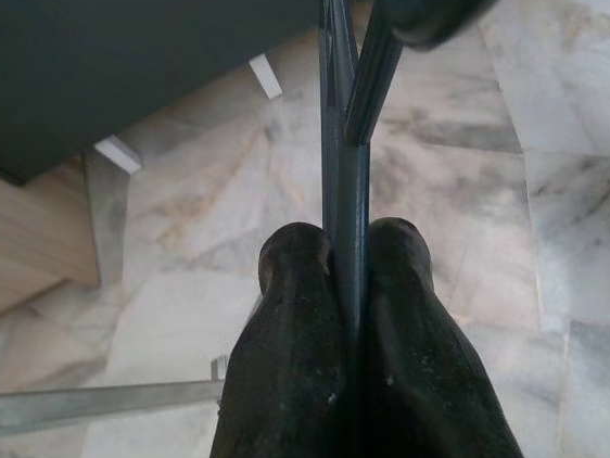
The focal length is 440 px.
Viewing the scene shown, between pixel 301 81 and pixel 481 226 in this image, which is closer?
pixel 481 226

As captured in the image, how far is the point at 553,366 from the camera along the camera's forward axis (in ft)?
2.263

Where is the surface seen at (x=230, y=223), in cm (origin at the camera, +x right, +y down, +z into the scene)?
(-16.2, -1.3, 95.4)

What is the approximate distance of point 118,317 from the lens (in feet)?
3.084

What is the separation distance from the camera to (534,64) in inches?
34.97

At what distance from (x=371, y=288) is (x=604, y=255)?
0.819 m

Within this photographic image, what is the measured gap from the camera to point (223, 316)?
87.5cm

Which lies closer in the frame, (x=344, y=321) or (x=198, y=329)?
(x=344, y=321)

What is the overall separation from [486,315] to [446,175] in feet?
0.914

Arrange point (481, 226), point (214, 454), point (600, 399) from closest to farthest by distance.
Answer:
1. point (214, 454)
2. point (600, 399)
3. point (481, 226)

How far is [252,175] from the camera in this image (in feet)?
3.230

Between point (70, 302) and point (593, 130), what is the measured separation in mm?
1143

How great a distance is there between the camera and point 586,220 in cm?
76.1

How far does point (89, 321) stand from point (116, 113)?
0.457 meters

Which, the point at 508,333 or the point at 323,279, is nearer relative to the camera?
the point at 323,279

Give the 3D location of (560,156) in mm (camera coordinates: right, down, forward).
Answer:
(475, -134, 815)

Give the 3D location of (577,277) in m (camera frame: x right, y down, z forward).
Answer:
(0.455, 0.081, 0.729)

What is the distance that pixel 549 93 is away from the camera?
0.861 metres

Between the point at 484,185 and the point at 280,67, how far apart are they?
0.560 metres

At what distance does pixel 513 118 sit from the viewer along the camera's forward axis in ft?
2.834

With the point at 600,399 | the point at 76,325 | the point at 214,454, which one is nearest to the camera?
the point at 214,454

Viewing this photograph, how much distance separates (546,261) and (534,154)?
211 millimetres

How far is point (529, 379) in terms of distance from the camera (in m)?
0.691
